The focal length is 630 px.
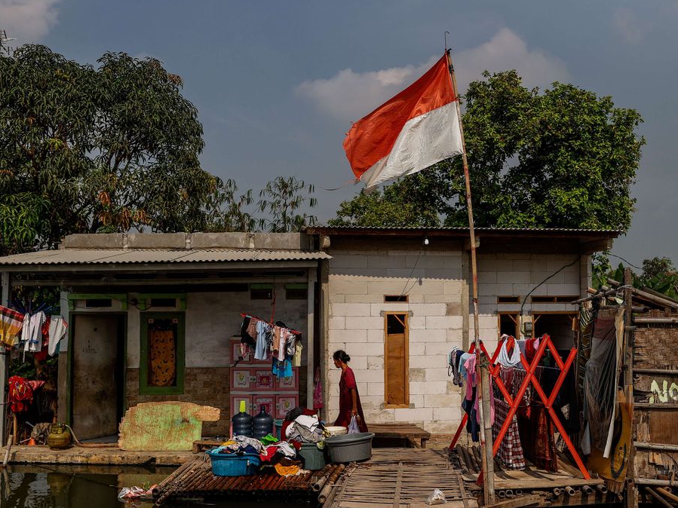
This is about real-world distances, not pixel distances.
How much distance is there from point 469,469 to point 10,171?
15.2 metres

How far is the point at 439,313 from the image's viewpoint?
12.1 meters

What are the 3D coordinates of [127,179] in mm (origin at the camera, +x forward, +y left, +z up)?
(19977, 6537, 2325)

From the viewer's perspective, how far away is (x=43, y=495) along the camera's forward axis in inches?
384

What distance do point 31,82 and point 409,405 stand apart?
14920mm

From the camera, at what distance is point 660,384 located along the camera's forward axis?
7.86 m

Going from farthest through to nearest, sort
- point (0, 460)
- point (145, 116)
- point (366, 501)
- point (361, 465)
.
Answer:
1. point (145, 116)
2. point (0, 460)
3. point (361, 465)
4. point (366, 501)

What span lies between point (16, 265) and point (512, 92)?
1623 cm

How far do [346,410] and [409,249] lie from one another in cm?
344

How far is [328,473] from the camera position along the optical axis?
356 inches

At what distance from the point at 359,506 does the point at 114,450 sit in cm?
610

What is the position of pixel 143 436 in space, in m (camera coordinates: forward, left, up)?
(11.57, 3.52, -3.30)

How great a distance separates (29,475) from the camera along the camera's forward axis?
423 inches

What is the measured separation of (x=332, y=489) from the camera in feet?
27.0

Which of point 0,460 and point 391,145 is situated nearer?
point 391,145

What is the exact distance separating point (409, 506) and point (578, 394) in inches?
139

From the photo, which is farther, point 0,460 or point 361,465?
point 0,460

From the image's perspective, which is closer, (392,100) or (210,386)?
(392,100)

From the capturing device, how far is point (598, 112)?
20792 millimetres

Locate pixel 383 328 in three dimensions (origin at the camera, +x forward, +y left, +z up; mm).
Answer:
(11989, -851, -1428)

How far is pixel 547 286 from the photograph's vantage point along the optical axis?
12.6m

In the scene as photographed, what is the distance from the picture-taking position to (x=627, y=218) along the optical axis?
20462 millimetres

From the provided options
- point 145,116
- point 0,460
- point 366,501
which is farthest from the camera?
point 145,116
